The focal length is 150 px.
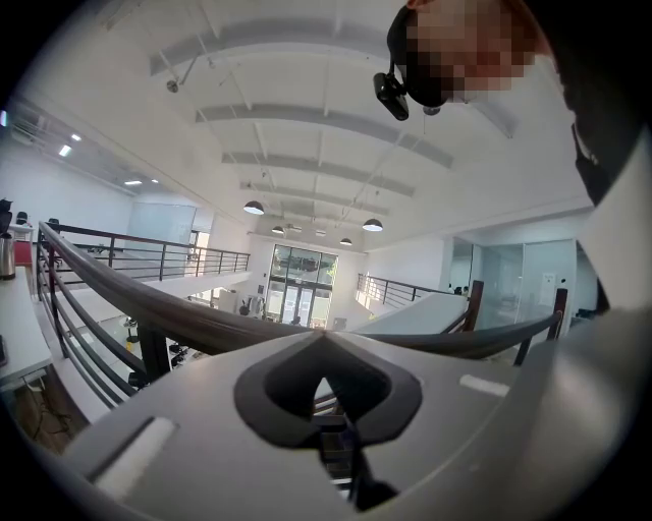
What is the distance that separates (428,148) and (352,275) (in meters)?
5.32

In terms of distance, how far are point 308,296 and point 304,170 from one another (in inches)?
193.25

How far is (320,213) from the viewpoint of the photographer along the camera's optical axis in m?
5.67

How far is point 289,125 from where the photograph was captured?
6.954 ft

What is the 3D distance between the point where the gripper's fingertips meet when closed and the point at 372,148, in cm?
334.9

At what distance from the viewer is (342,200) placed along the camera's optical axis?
4.58m

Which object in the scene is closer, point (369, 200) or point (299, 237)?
point (369, 200)

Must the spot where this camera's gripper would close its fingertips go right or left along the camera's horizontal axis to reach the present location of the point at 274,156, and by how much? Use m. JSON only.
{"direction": "left", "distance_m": 1.183}

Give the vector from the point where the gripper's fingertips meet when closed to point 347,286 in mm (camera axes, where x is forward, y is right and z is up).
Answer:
(6532, 1006, -1068)

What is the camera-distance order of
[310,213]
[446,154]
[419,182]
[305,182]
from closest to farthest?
[446,154]
[419,182]
[305,182]
[310,213]

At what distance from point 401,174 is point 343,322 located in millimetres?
5951

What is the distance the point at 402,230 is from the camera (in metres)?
3.90

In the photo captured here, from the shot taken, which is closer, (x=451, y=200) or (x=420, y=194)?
(x=451, y=200)

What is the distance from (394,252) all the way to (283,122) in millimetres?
4249

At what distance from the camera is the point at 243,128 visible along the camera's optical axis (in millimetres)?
2262

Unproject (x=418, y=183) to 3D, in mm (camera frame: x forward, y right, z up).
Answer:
(3174, 2250, 1863)

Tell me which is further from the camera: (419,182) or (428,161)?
(419,182)

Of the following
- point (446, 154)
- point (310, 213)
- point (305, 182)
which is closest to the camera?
point (446, 154)

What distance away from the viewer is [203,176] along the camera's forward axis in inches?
111.07

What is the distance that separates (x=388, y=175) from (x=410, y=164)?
2.014 ft

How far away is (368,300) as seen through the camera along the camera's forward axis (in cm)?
543.7

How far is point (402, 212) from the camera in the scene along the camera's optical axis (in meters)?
3.98

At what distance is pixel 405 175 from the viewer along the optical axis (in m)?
3.02

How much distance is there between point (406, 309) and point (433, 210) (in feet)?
7.81

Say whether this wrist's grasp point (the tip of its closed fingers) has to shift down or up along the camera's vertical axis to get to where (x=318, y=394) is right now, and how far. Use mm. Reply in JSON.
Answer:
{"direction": "down", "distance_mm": 1557}

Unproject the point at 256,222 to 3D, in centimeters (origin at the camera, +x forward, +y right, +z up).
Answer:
(639.8, -301.0, 170.1)

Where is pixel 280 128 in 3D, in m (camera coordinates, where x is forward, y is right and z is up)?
(2.306, -0.814, 2.461)
